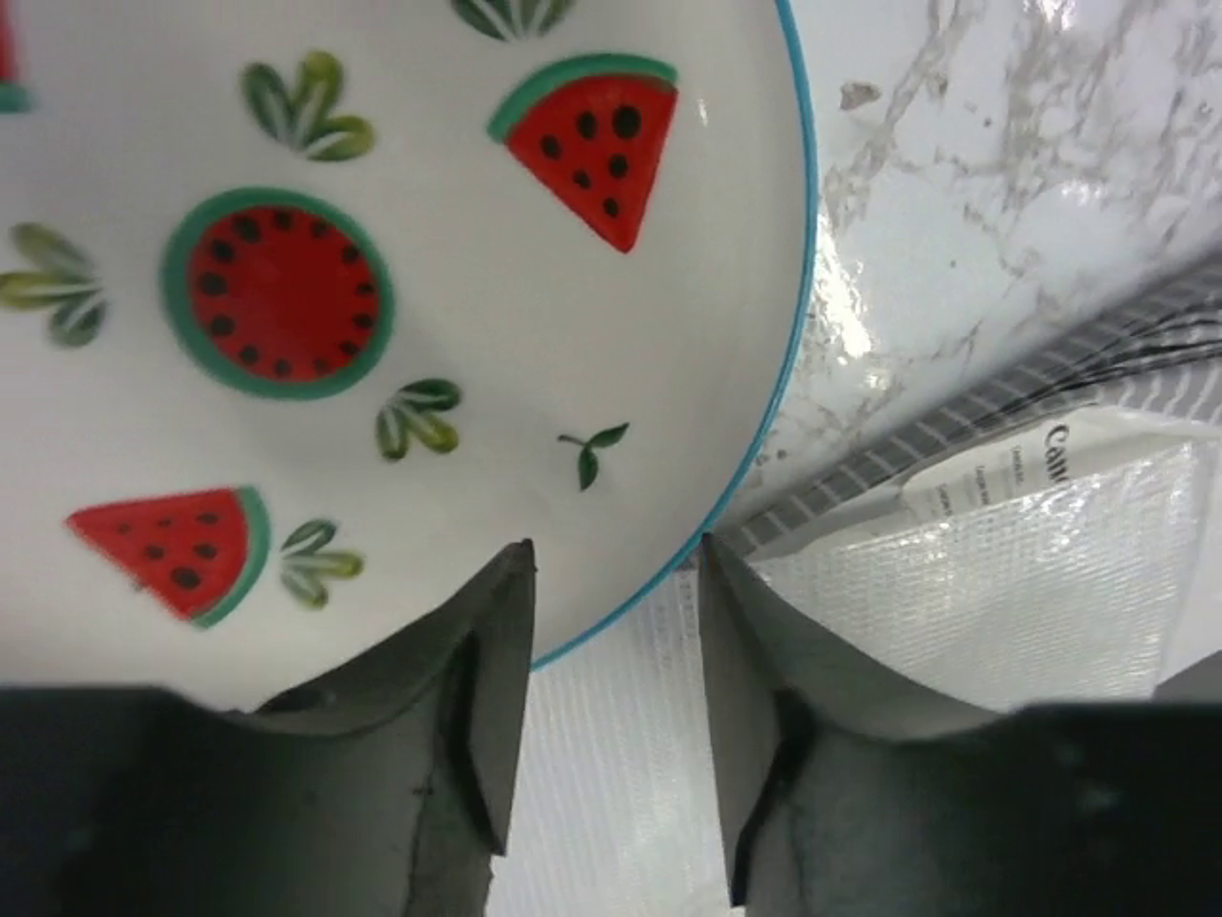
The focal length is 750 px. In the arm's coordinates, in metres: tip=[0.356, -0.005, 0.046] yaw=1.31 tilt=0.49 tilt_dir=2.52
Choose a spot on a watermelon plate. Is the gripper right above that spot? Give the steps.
Watermelon plate: at (277, 295)
Going straight down, the gripper lands at: (590, 486)
Error right in the image ≈ -0.061 m
Error up in the image ≈ 0.049 m
Image right, in the arm's axes = (cos(yaw), sin(yaw)) = (cos(1.31), sin(1.31)) = (0.258, 0.966)
Image up, in the arm's axes = (-sin(yaw), cos(yaw)) = (-0.966, 0.258)
Move = error right * image right + error up * image up = -0.061 * (0.258, 0.966) + 0.049 * (-0.966, 0.258) = (-0.063, -0.046) m
Target = tip + move = (0.356, -0.005) + (-0.063, -0.046) = (0.293, -0.051) m
Length of the move = sqrt((-0.063)^2 + (-0.046)^2) = 0.078 m
Lined up (within 0.02 m)? 0.078 >= 0.02, so no
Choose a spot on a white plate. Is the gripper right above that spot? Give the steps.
White plate: at (149, 132)
Going straight down, the gripper lands at: (590, 486)
Error right in the image ≈ -0.078 m
Error up in the image ≈ 0.079 m
Image right, in the arm's axes = (cos(yaw), sin(yaw)) = (cos(1.31), sin(1.31)) = (0.258, 0.966)
Image up, in the arm's axes = (-sin(yaw), cos(yaw)) = (-0.966, 0.258)
Move = error right * image right + error up * image up = -0.078 * (0.258, 0.966) + 0.079 * (-0.966, 0.258) = (-0.096, -0.055) m
Target = tip + move = (0.356, -0.005) + (-0.096, -0.055) = (0.260, -0.060) m
Length of the move = sqrt((-0.096)^2 + (-0.055)^2) = 0.111 m
Lined up (within 0.02 m)? 0.111 >= 0.02, so no
